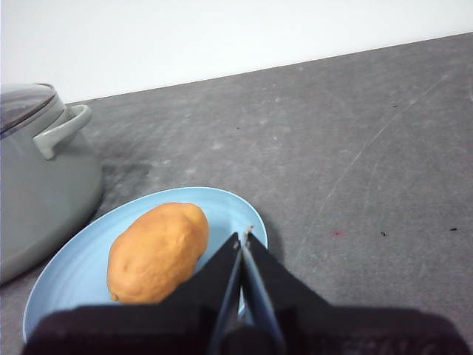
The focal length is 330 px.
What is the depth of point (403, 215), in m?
0.29
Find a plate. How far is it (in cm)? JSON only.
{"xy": [52, 292], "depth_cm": 28.7}
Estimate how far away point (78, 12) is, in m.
0.73
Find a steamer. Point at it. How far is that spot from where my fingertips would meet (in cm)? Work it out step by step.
Where the fingertips would meet: at (242, 240), depth ≈ 13.4 cm
Steamer: at (37, 200), depth ≈ 30.9 cm
Ahead = object depth − fingertip depth = 30.9 − 13.4 = 17.5 cm
Right of the fingertips ≈ -18.9 cm
Down from the fingertips ≈ -0.3 cm
Total distance = √(ahead² + right² + down²) = √(17.5² + (-18.9)² + (-0.3)²) = 25.8 cm
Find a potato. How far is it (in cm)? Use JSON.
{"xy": [157, 252], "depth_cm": 24.5}
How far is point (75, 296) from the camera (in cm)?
28.8
